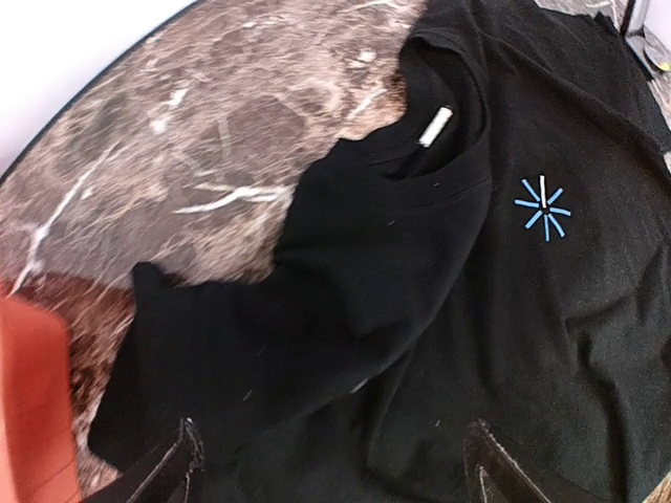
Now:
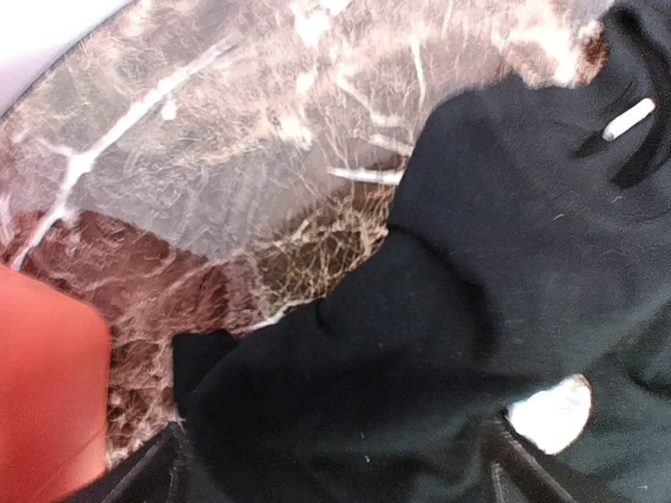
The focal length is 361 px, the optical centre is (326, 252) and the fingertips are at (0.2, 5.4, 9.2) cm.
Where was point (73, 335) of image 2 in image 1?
[48, 334]
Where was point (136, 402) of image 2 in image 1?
[87, 377]
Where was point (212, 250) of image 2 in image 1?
[118, 271]
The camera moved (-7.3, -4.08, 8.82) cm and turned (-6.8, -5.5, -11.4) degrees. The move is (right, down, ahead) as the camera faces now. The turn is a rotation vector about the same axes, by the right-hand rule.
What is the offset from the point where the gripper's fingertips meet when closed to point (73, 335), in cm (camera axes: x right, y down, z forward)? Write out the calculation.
Same point in image 1: (48, 334)
Lens distortion: too large to triangulate
Depth ≈ 10.8 cm
Right of the camera ≈ -9.3 cm
Down from the camera ≈ 3.1 cm
Offset = (right, down, depth) - fingertips = (-9.3, 3.1, 10.8) - (0.2, 5.4, 9.2) = (-9.5, -2.3, 1.6) cm
Between the fingers? no
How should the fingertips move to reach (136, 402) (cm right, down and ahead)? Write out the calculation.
Same point in image 1: (87, 377)
Lens distortion: noticeable, but triangulation still works here
With the camera's turn undone = (87, 377) rotated by (6.8, 5.5, 11.4) degrees = (125, 284)
Disparity in y = 284 - 402 = -118 px
Pixels from centre = 284 - 252 = 32 px
Depth = (focal length · move down - pixels from centre · move ahead) / disparity = (361 · (-4.08) - 32 · 8.82) / (-118) = (-1472.88 - 282.24) / (-118) = -1755.12 / (-118) = 14.9 cm
Right of the camera ≈ -9.3 cm
Down from the camera ≈ 7.3 cm
Offset = (right, down, depth) - fingertips = (-9.3, 7.3, 14.9) - (0.2, 5.4, 9.2) = (-9.5, 1.9, 5.7) cm
Between the fingers? no
